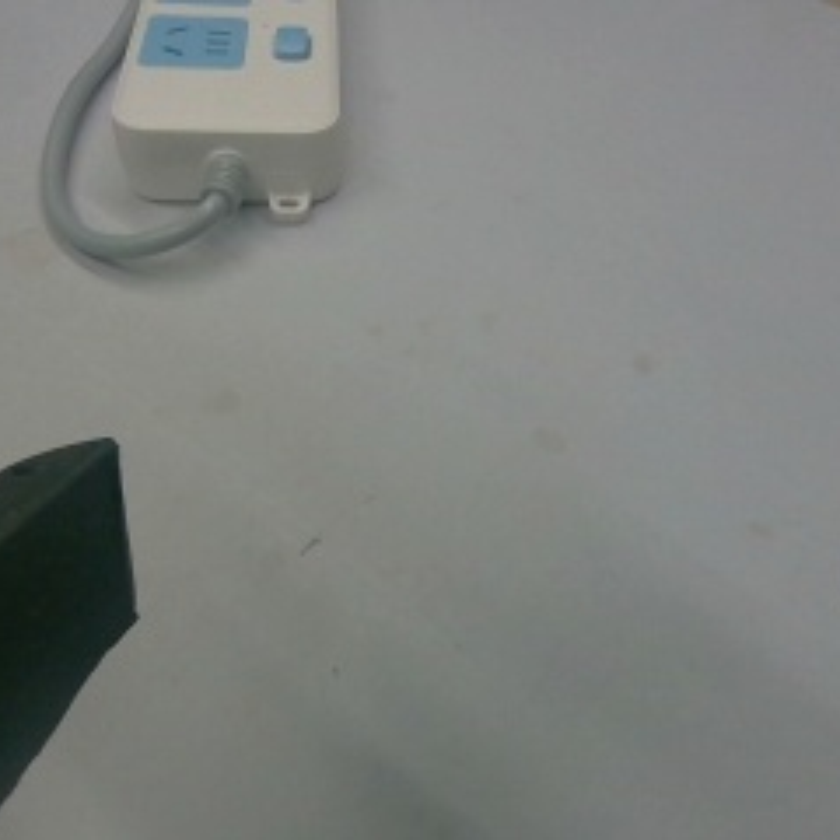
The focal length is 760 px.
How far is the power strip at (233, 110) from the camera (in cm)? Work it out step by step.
Actual size ≈ 6.8 cm
Edge pixels: (113, 110), (337, 110)
Size in pixels = 337 − 113 = 224 px
Distance from the camera = focal length × actual size / size in pixels = 760 × 6.8 / 224 = 23.1 cm
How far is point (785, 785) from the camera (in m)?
0.16
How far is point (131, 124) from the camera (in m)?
0.23
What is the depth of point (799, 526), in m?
0.20
